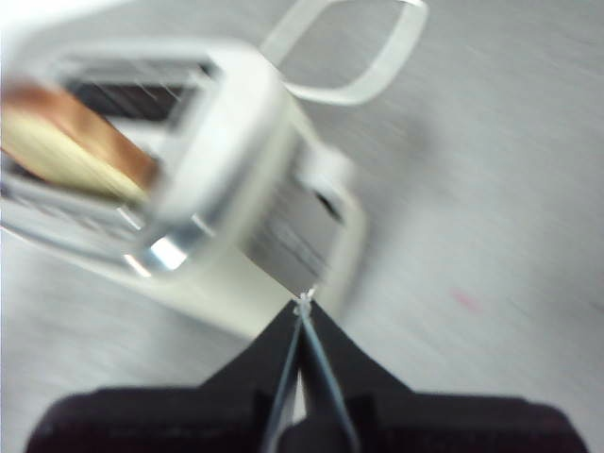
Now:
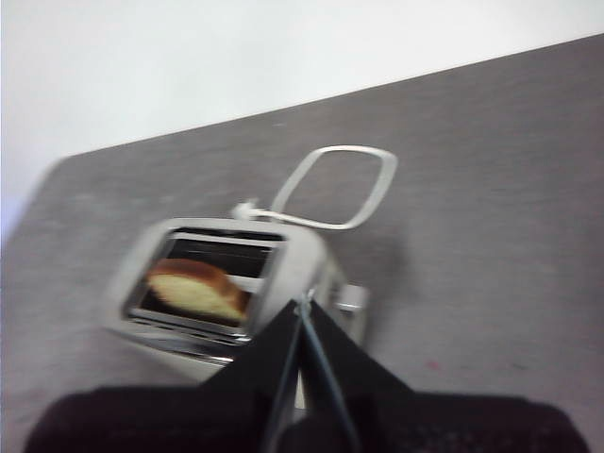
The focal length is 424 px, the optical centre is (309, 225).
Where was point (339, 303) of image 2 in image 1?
[306, 177]
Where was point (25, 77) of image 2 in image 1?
out of view
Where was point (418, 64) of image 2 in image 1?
out of view
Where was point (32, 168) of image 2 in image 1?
[3, 40]
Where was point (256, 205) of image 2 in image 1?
hidden
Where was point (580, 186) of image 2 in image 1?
out of view
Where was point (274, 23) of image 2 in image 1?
out of view
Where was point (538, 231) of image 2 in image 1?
out of view
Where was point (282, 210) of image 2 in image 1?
hidden
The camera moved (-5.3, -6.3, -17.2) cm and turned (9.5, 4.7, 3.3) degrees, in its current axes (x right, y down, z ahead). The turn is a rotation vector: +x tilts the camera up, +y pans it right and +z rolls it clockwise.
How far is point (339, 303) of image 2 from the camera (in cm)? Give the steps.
Same point in image 1: (306, 177)
Lens distortion: small
Without the rotation = (306, 177) rotated by (-9.5, -4.7, -3.3) degrees = (270, 249)
Disparity in x = 270 - 339 = -69 px
Pixels from centre = 270 - 309 = -39 px
Depth = (focal length · move right - pixels from centre · move ahead) / disparity = (424 · (-5.3) - (-39) · (-17.2)) / (-69) = (-2247.2 - 670.8) / (-69) = -2918 / (-69) = 42.3 cm
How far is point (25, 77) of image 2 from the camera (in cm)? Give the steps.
Same point in image 1: out of view, so can't triangulate
Estimated depth ≈ 87.3 cm
